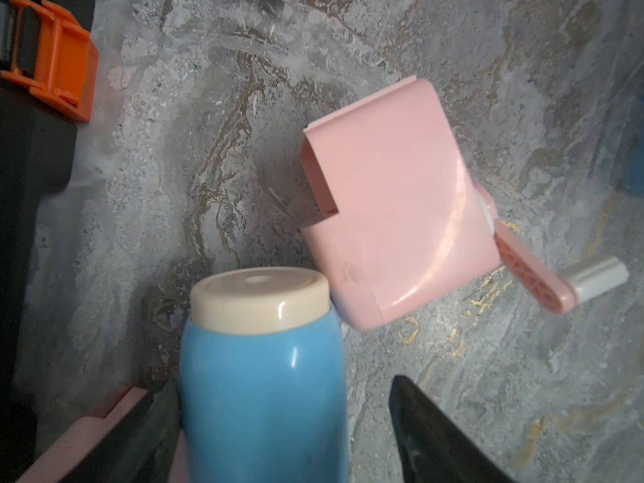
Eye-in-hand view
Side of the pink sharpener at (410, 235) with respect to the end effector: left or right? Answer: right
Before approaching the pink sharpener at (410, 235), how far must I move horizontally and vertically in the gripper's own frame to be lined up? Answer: right: 4.5 centimeters / up: 3.8 centimeters
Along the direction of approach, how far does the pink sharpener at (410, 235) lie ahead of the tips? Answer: about 3.2 centimeters
